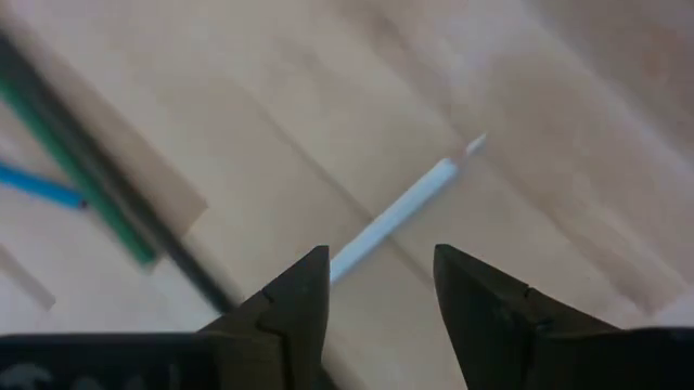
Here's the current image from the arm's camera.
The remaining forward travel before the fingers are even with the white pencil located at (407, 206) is 0.028m.
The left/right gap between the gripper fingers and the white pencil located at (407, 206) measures 0.011m to the right.
